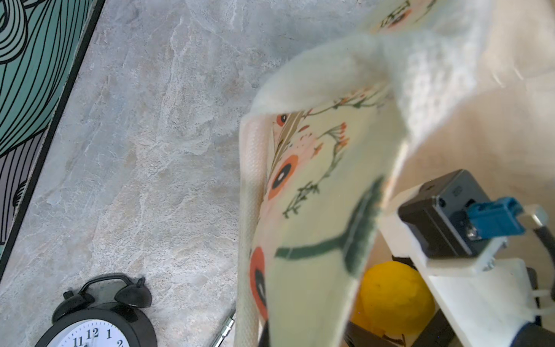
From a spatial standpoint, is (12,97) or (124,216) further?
(12,97)

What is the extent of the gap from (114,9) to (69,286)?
38.2cm

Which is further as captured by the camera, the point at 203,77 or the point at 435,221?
the point at 203,77

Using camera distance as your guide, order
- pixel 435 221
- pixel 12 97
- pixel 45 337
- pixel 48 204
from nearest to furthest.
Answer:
pixel 435 221, pixel 45 337, pixel 48 204, pixel 12 97

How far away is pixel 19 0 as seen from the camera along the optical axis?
1.105ft

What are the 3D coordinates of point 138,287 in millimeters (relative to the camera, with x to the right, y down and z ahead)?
(-156, 119, 281)

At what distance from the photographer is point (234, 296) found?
29.5 centimetres

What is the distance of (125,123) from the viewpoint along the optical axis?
352 millimetres

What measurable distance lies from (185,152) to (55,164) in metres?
0.161

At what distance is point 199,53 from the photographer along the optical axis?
0.398 metres

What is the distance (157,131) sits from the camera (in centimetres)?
35.2

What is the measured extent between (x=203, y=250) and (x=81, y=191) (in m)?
0.169

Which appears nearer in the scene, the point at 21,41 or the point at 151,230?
the point at 151,230

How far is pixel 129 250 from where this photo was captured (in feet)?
0.987

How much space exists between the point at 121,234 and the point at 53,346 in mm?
113

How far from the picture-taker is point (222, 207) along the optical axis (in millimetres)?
327

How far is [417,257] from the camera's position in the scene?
0.126 metres

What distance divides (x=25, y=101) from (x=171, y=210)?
257 mm

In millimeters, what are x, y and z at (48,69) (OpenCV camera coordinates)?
(-344, -145, 386)

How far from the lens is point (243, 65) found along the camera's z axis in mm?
399

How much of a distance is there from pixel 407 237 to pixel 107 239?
1.062ft

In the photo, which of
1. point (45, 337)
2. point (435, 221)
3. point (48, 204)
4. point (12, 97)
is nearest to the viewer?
point (435, 221)

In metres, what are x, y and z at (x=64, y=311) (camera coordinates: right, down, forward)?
(-0.223, 0.135, 0.260)
